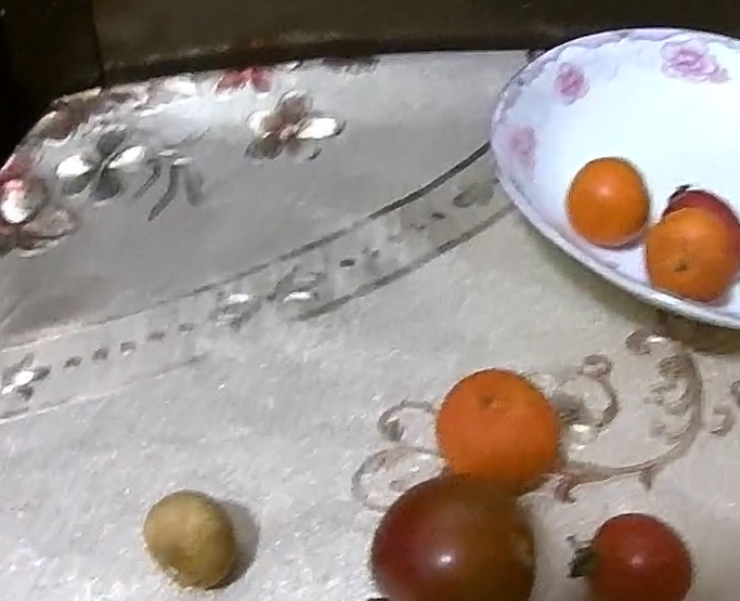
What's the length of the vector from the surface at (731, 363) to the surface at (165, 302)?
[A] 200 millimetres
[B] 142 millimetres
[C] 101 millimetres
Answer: [A] 200 millimetres
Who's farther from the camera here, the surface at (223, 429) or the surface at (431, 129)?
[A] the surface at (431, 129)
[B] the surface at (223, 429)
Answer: [A] the surface at (431, 129)
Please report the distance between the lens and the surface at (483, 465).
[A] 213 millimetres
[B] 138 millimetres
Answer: [A] 213 millimetres
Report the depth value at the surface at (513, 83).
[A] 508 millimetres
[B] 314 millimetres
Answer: [B] 314 millimetres
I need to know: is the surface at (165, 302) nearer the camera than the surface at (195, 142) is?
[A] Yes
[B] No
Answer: [A] Yes
